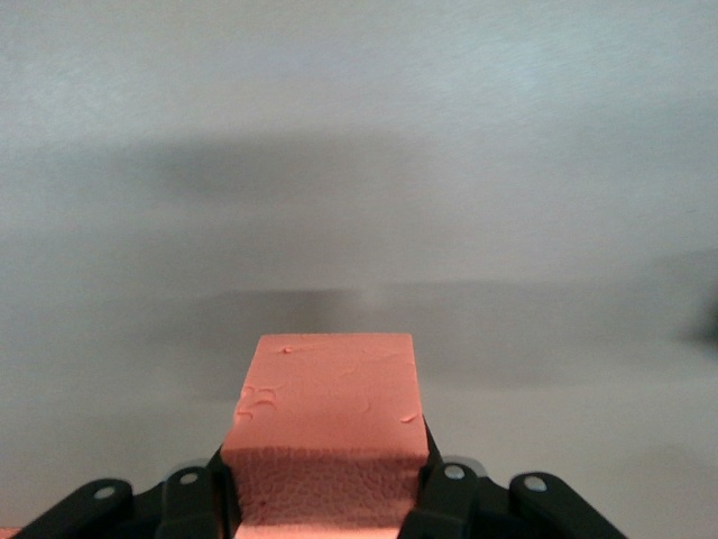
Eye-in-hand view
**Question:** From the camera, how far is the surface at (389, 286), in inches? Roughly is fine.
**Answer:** Its depth is about 10 inches.

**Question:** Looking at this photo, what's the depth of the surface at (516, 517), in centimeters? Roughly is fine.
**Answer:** Its depth is about 10 centimeters.

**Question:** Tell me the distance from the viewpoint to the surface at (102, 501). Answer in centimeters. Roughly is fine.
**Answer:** Depth: 10 centimeters.

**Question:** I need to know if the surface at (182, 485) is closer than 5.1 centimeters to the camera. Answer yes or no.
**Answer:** no

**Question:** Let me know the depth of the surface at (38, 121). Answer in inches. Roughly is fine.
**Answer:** That's 9 inches.

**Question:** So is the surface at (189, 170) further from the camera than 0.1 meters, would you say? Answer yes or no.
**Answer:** yes

